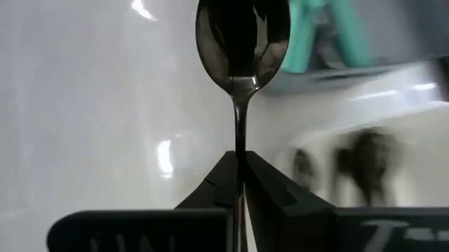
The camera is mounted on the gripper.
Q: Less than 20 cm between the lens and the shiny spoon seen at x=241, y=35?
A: yes
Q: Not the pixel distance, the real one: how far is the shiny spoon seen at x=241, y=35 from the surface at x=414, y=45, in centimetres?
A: around 23 cm
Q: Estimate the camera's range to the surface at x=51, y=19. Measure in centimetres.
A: around 24 cm
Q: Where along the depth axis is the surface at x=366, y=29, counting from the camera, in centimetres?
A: around 22 cm
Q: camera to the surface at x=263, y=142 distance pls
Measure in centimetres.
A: around 22 cm
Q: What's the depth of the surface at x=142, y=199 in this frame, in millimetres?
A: around 215 mm
